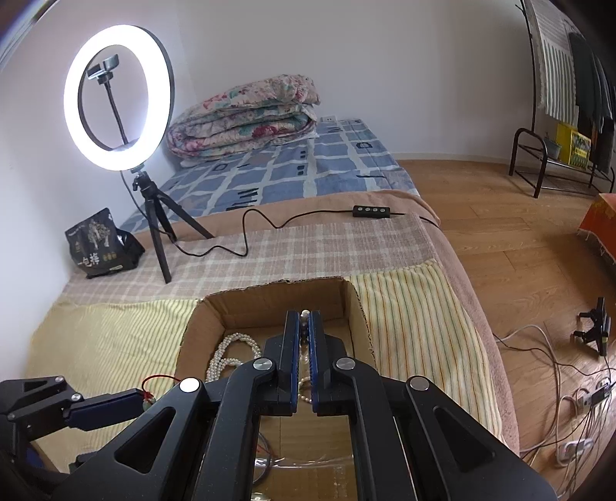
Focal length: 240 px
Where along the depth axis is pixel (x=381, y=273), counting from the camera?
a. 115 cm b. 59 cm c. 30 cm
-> c
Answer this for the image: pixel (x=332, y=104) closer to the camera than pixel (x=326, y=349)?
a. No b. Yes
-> a
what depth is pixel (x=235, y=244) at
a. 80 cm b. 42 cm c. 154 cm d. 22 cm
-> b
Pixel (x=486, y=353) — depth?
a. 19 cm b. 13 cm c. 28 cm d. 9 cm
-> a
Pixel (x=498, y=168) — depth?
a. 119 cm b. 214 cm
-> a
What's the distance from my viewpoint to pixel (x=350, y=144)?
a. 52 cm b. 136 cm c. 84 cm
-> c
